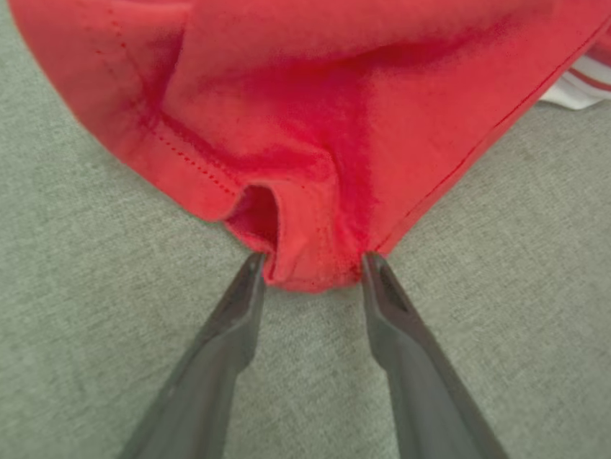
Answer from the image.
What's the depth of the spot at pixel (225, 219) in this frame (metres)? 0.107 metres
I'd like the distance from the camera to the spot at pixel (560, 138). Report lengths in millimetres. 145 millimetres
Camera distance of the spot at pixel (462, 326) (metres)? 0.110 metres
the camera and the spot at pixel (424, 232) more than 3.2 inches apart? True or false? True
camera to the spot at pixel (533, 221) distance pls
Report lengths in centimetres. 12.8 centimetres
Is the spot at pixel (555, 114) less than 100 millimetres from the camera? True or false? False
